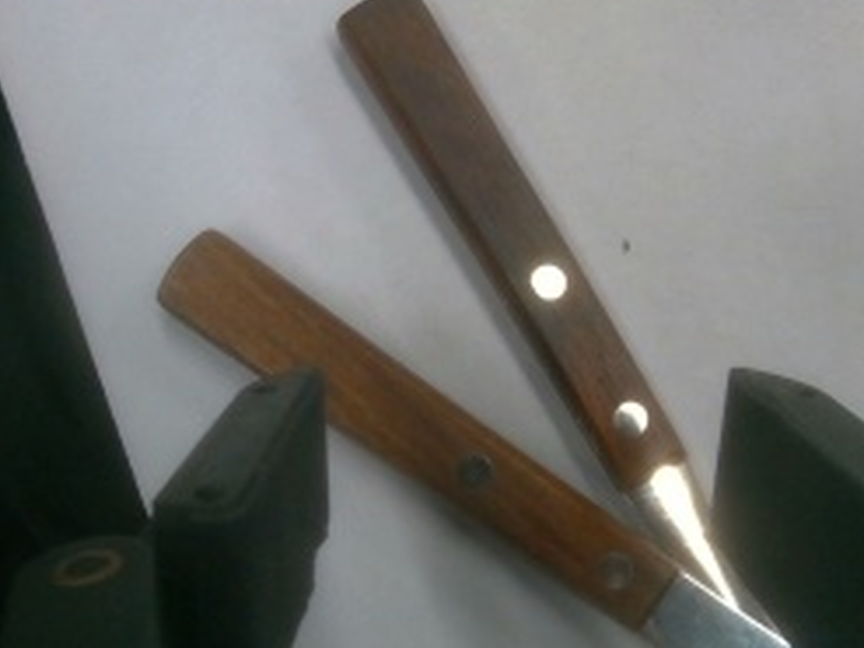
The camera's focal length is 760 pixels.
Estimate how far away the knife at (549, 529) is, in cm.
12.8
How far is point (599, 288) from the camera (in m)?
0.141
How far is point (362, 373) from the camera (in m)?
0.128
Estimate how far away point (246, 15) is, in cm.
14.4
